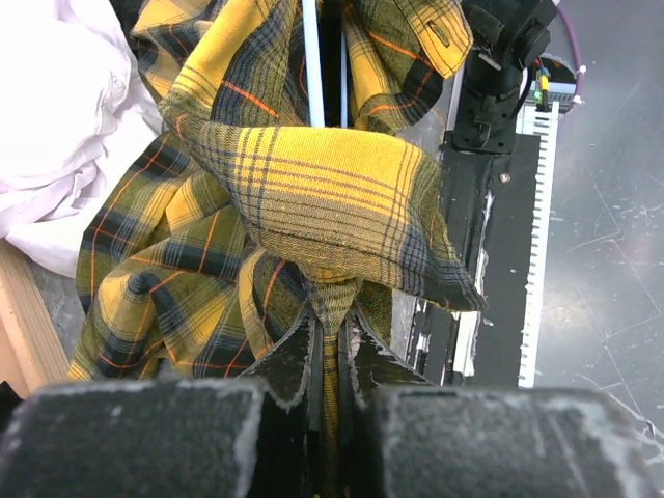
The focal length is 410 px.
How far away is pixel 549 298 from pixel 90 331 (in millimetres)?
459

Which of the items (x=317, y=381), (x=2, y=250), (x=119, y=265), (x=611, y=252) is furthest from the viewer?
(x=2, y=250)

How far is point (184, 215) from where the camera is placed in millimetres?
417

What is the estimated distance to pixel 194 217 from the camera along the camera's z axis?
1.370ft

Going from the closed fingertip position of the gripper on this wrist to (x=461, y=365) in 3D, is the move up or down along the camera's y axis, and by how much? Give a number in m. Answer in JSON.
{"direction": "down", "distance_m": 0.103}

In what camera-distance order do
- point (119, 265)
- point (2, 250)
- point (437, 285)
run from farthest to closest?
point (2, 250) > point (119, 265) > point (437, 285)

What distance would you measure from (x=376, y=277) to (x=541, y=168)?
0.437 metres

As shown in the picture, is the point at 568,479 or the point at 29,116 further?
the point at 29,116

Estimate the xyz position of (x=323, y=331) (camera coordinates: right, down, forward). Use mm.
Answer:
(-4, 22, 105)

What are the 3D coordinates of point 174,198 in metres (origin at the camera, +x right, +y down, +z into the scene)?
(-0.175, -0.053, 0.432)

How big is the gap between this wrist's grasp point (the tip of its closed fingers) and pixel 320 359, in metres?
0.052

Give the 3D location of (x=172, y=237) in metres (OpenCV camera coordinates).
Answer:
(-0.165, -0.011, 0.403)

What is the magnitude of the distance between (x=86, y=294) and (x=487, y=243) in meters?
0.445

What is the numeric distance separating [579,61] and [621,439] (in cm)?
59.3

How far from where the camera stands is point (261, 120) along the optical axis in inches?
6.02

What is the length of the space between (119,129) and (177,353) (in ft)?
1.070

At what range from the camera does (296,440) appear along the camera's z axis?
62 millimetres

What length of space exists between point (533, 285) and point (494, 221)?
0.082 m

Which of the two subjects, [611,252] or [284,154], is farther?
[611,252]

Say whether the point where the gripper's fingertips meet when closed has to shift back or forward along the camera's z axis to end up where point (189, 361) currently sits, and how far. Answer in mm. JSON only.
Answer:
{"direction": "forward", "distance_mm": 155}

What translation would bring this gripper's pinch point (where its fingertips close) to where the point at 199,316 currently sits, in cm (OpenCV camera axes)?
(-11.0, 3.6, 17.8)

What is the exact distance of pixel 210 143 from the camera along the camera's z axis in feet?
0.339

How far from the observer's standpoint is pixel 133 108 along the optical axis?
1.643 ft

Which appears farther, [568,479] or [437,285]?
[437,285]

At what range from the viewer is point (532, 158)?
47.1 centimetres

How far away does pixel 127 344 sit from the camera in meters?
0.352

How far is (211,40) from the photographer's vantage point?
0.138 m
